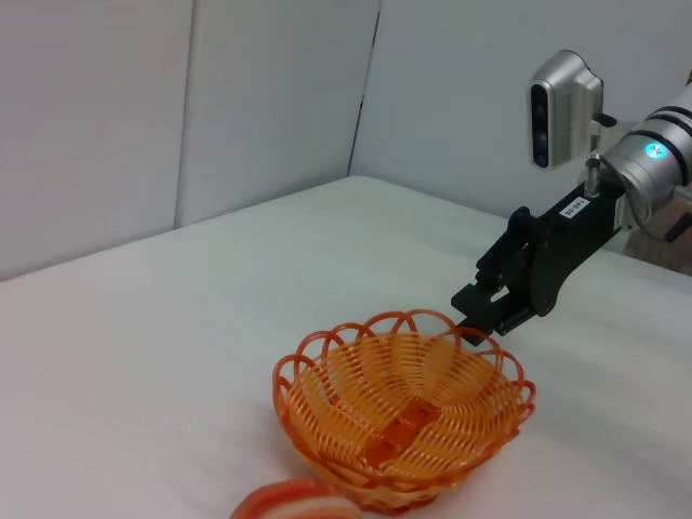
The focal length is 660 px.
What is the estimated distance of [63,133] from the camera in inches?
18.55

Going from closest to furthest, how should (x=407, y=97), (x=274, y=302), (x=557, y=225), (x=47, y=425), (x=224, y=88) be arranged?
(x=47, y=425) → (x=557, y=225) → (x=274, y=302) → (x=224, y=88) → (x=407, y=97)

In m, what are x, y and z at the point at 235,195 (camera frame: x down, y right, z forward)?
(-0.071, -0.109, 0.692)

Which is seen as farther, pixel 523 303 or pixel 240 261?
pixel 240 261

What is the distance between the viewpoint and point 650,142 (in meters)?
0.385

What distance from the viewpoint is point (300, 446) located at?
1.032 ft

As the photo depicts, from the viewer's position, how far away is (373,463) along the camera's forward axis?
13.77 inches

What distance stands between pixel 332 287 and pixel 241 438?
8.76 inches

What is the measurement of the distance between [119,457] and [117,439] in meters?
0.014

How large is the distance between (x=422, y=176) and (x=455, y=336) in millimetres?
505

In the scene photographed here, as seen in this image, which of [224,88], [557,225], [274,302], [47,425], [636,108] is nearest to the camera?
[47,425]

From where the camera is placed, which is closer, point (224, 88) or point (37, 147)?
point (37, 147)

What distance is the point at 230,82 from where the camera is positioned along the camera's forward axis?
24.42 inches

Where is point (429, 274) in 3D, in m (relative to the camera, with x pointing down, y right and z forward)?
(0.011, 0.087, 0.631)

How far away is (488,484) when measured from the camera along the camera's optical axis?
360 millimetres

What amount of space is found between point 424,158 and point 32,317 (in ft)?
1.929

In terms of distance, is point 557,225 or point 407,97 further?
point 407,97

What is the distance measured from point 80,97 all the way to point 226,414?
25.6cm

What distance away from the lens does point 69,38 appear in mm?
448

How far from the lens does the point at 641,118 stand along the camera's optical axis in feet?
2.526

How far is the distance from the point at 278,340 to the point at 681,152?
27.7 centimetres

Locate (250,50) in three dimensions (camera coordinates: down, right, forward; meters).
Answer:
(-0.202, -0.084, 0.631)

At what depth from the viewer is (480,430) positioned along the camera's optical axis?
14.79 inches
